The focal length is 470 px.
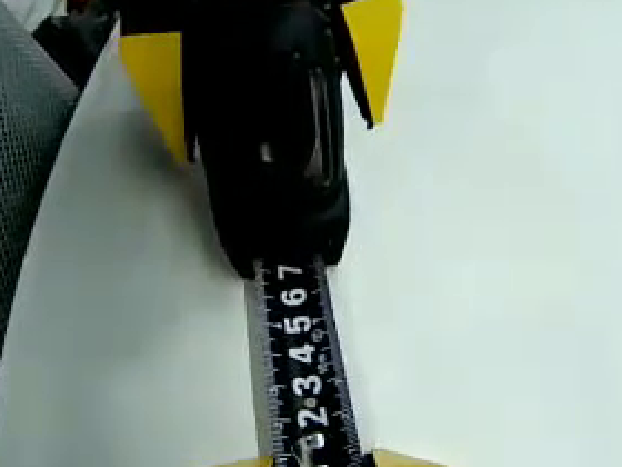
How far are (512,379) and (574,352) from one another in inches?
1.06

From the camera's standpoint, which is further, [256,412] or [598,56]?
[598,56]

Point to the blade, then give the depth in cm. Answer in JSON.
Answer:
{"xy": [305, 372], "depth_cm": 13.4}

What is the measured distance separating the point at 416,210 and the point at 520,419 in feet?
0.292

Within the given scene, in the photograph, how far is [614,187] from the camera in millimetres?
187

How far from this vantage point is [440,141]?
207mm

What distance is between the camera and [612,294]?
15.4 cm

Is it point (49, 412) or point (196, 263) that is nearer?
point (49, 412)

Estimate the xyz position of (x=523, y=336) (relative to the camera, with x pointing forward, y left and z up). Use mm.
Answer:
(147, -72, -35)

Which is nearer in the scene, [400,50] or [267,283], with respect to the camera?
[267,283]

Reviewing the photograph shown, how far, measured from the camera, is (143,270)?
0.169 metres

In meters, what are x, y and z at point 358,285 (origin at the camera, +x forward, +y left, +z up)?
(0.162, -0.017, -0.018)

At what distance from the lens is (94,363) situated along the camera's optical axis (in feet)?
0.478

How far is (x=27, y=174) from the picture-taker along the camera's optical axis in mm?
207

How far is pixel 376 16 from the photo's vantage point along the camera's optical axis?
141 millimetres

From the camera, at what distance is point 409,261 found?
0.168 m

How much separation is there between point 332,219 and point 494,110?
0.125m

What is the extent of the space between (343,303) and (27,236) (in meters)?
0.155
